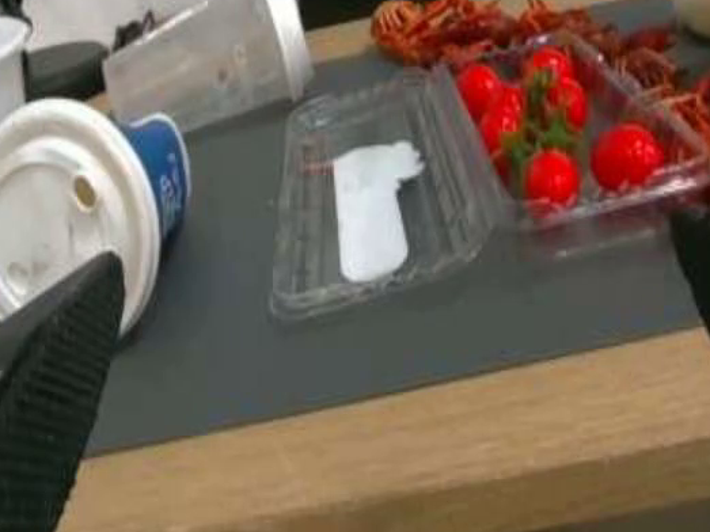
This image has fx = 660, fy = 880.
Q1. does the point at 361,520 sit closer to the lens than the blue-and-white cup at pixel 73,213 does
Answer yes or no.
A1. yes

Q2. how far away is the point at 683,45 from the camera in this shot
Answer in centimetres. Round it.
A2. 51 centimeters

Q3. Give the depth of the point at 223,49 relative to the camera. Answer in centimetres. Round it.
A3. 48 centimeters

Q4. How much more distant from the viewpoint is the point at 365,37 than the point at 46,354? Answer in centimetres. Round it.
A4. 57 centimeters

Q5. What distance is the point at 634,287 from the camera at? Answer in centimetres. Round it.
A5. 29 centimeters

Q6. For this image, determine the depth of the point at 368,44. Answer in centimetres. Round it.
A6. 64 centimeters

